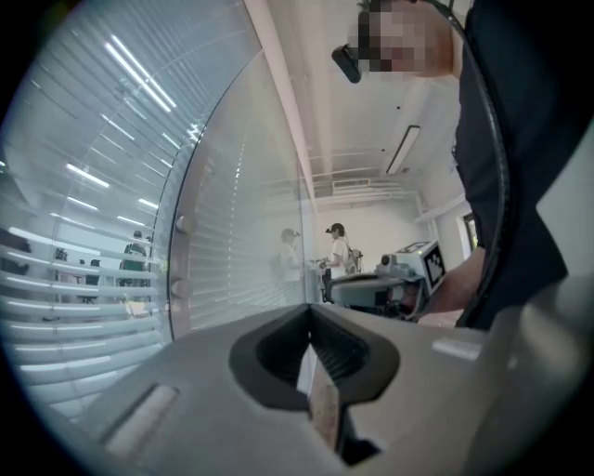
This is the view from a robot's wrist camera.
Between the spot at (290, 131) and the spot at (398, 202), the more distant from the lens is the spot at (398, 202).
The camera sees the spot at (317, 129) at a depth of 2.06 m.
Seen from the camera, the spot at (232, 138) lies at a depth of 0.32 m.
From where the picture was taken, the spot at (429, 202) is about 2.62 m away.
